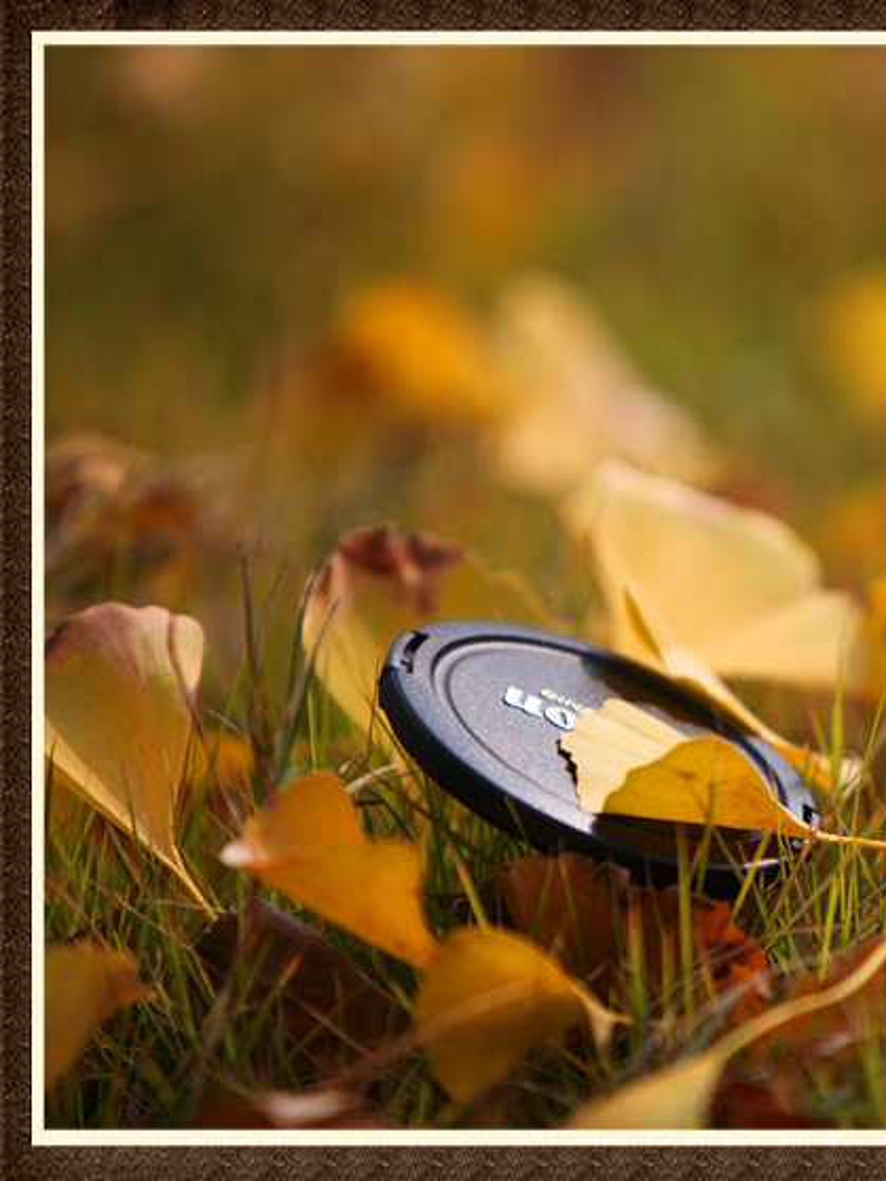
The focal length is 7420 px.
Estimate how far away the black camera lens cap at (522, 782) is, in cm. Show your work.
Edges: (382, 665), (804, 846)
Real size ≈ 7.2 cm
Apparent size = √((804 - 382)² + (846 - 665)²) = 459 px
Depth = focal length · real size / apparent size = 7420 · 7.2 / 459 = 116.4 cm
